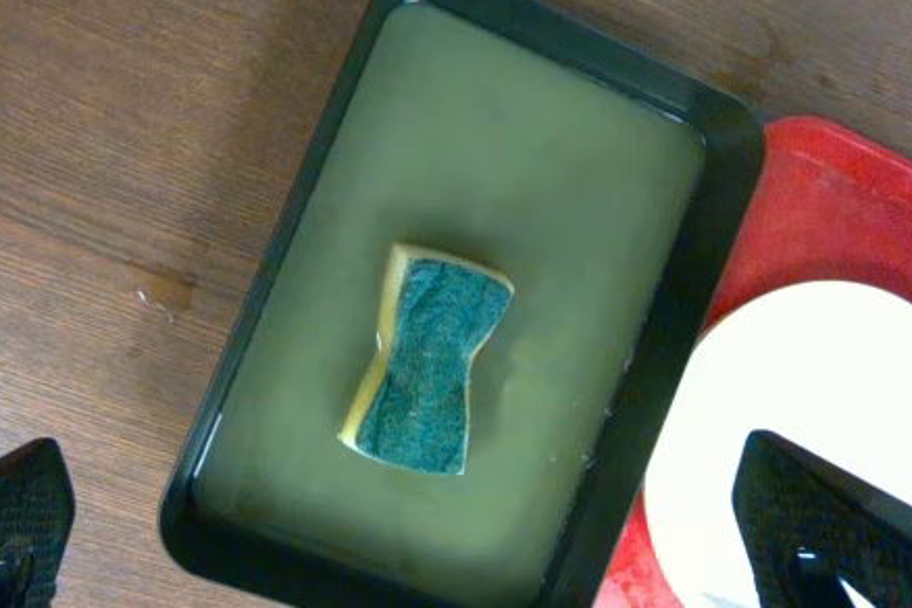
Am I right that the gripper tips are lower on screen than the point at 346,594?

No.

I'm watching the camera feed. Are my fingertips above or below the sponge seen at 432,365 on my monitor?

In the 2D image, the fingertips are below the sponge seen at 432,365.

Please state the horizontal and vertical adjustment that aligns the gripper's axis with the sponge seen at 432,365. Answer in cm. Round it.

It's 1 cm right and 11 cm down in the gripper's frame.

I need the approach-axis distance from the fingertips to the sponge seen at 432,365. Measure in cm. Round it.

Something like 16 cm.

